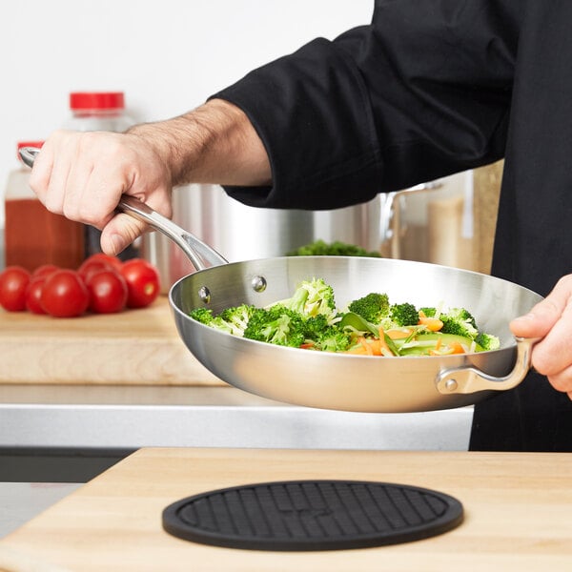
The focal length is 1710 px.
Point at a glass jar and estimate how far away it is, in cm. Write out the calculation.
Location: (98, 120)
Edge pixels: (96, 91), (100, 250)
Apparent size = sqrt((100 - 96)**2 + (250 - 91)**2) = 159 px
Actual size ~ 21.6 cm
Distance from the camera = focal length * actual size / apparent size = 1710 * 21.6 / 159 = 232.3 cm
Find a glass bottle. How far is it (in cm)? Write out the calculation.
Location: (36, 226)
Edge pixels: (17, 144), (62, 267)
Apparent size = sqrt((62 - 17)**2 + (267 - 144)**2) = 131 px
Actual size ~ 17.7 cm
Distance from the camera = focal length * actual size / apparent size = 1710 * 17.7 / 131 = 231.0 cm
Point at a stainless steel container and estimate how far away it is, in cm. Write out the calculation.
Location: (254, 230)
Edge pixels: (143, 237), (377, 222)
Apparent size = sqrt((377 - 143)**2 + (237 - 222)**2) = 234 px
Actual size ~ 29.9 cm
Distance from the camera = focal length * actual size / apparent size = 1710 * 29.9 / 234 = 218.5 cm
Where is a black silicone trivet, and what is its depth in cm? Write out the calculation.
Location: (312, 515)
Edge pixels: (163, 518), (460, 512)
Apparent size = sqrt((460 - 163)**2 + (518 - 512)**2) = 297 px
Actual size ~ 22.2 cm
Distance from the camera = focal length * actual size / apparent size = 1710 * 22.2 / 297 = 127.8 cm
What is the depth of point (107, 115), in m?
2.340
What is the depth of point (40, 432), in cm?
182.1
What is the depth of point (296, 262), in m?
1.520
